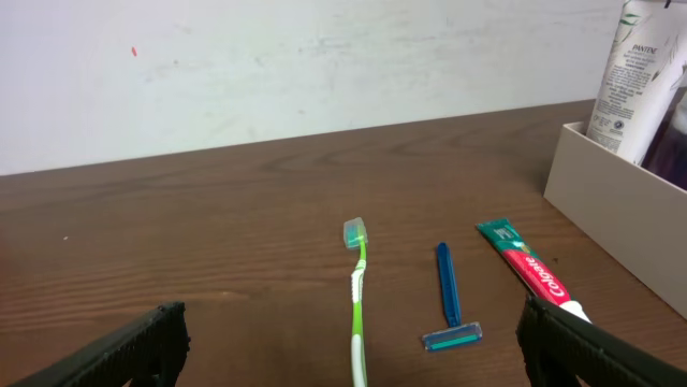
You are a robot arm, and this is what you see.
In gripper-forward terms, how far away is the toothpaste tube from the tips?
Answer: 15 cm
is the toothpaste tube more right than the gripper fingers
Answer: Yes
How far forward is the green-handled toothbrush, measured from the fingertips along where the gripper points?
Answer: 25 cm
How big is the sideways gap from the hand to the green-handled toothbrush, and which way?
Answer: 1 cm right
